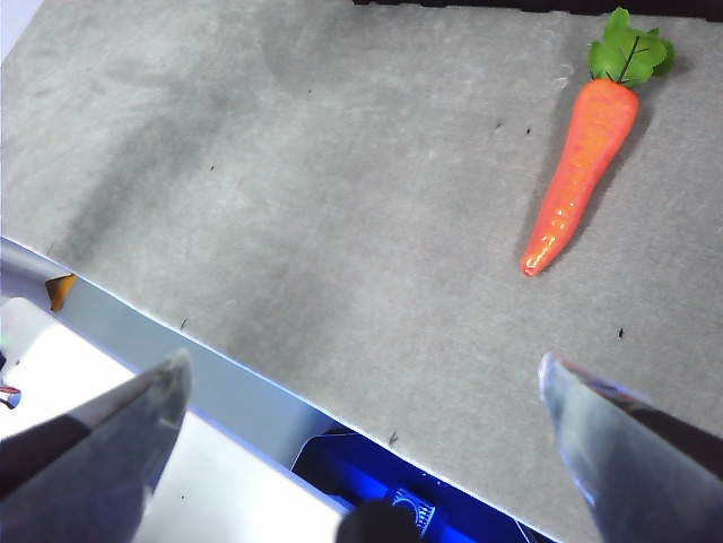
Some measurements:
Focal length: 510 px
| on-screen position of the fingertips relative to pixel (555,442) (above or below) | above |
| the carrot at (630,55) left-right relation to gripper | right |
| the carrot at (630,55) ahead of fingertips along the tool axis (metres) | 0.24 |
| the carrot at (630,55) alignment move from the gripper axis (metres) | right by 0.17; up by 0.08 |
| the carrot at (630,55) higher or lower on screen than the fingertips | higher |
